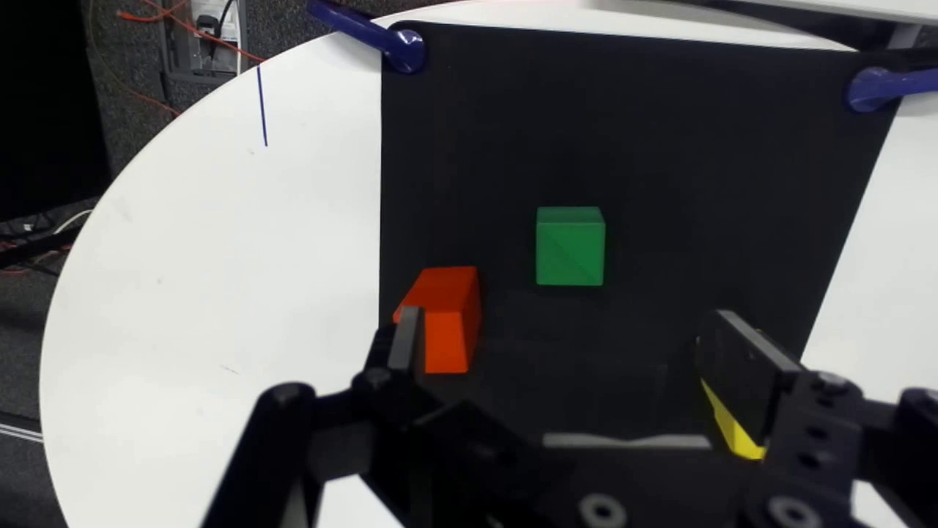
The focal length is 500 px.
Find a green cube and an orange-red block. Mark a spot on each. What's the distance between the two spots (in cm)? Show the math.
Green cube: pixel (571, 226), depth ≈ 36.6 cm
Orange-red block: pixel (444, 290), depth ≈ 39.3 cm
Gap in the image plane ≈ 10.6 cm
Depth gap = 39.3 - 36.6 = 2.7 cm
Straight-line distance = √(gap in the image plane² + depth gap²) = √(10.6² + 2.7²) = 10.9 cm
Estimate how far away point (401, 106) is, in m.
0.41
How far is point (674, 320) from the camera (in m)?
0.43
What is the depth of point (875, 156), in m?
0.36
